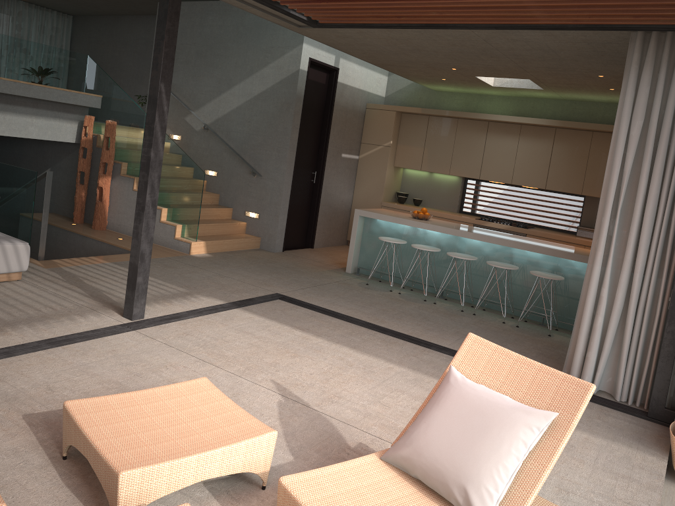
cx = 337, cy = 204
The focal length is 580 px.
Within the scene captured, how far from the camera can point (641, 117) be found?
4602 millimetres

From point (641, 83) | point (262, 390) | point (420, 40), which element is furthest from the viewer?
point (420, 40)

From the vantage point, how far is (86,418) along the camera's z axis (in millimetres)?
2687

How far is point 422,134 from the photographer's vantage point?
9.99 meters

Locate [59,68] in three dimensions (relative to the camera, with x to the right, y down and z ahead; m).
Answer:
(-4.01, -1.97, 8.42)

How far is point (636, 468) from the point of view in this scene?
359 centimetres

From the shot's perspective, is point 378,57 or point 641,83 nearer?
point 641,83

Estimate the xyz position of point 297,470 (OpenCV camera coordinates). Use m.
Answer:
(-0.21, 1.38, 3.02)

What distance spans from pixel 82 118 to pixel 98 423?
727cm

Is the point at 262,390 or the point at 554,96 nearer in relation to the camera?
the point at 262,390

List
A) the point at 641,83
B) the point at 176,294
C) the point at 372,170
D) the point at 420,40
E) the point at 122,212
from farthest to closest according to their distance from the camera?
the point at 372,170 → the point at 122,212 → the point at 420,40 → the point at 176,294 → the point at 641,83

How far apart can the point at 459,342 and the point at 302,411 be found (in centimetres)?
235

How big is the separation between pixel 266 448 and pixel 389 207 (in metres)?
7.49

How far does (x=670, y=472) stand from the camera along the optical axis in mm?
3944

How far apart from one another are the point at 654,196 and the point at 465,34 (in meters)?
2.32

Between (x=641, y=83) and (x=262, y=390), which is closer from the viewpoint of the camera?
(x=262, y=390)

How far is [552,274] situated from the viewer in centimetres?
662

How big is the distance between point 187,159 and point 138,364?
4.31m

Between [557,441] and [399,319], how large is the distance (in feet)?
12.1

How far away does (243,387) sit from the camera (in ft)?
12.9

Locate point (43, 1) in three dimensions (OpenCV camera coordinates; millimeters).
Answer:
(-7376, -5077, 14598)

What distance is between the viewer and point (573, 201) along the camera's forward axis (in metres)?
9.17

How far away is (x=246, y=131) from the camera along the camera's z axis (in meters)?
9.13
